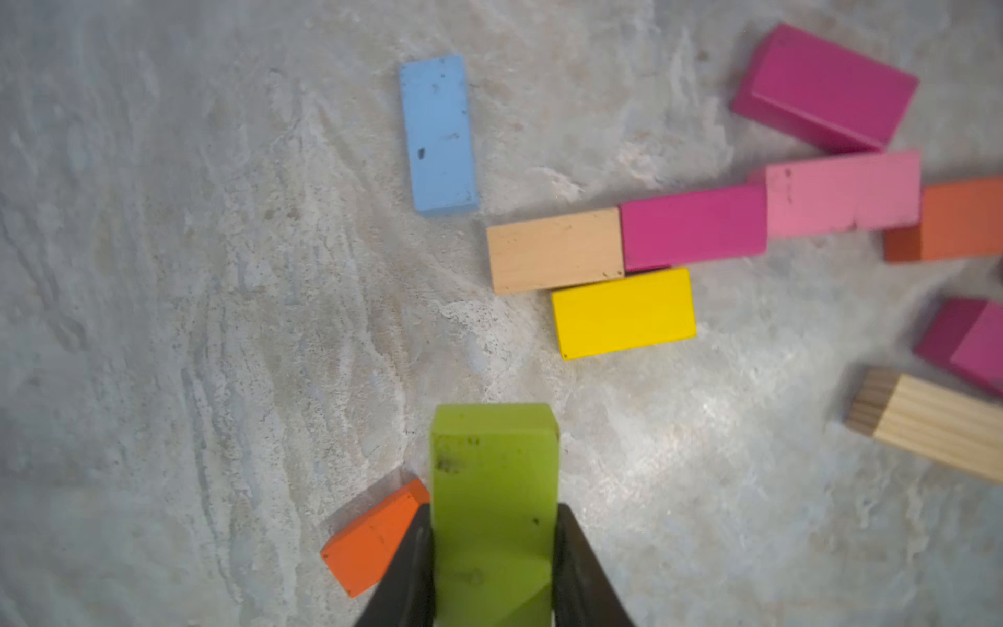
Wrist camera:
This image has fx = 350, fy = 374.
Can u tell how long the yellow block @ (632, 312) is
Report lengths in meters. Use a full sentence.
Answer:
At full length, the yellow block @ (632, 312) measures close to 0.059 m.
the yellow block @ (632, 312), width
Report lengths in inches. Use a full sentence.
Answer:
The yellow block @ (632, 312) is roughly 1.1 in across.
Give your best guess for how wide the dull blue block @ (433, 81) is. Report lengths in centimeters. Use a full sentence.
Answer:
A grasp on the dull blue block @ (433, 81) requires a jaw opening of about 2.8 cm.
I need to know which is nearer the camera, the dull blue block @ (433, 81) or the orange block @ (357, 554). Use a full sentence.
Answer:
Depth-wise, of the dull blue block @ (433, 81) and the orange block @ (357, 554), the nearer is the dull blue block.
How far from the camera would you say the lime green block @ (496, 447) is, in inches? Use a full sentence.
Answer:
The camera is separated from the lime green block @ (496, 447) by 2.9 in.
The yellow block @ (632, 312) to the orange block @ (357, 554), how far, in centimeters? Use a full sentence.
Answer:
The actual distance between the yellow block @ (632, 312) and the orange block @ (357, 554) is close to 17.5 cm.
